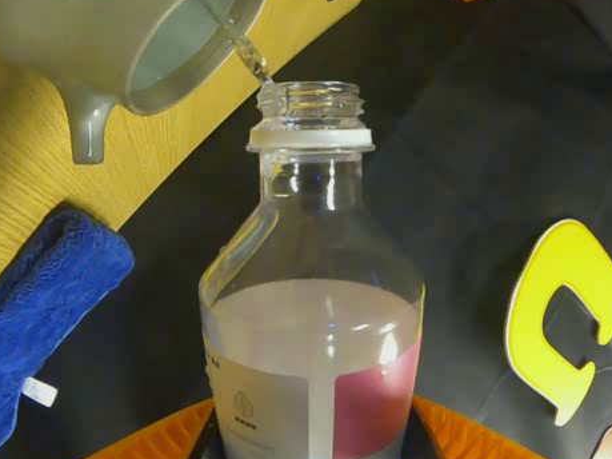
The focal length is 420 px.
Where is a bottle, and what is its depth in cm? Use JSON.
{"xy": [310, 283], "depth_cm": 9.0}
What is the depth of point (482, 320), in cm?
53.5
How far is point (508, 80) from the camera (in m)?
0.56
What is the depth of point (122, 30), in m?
0.08
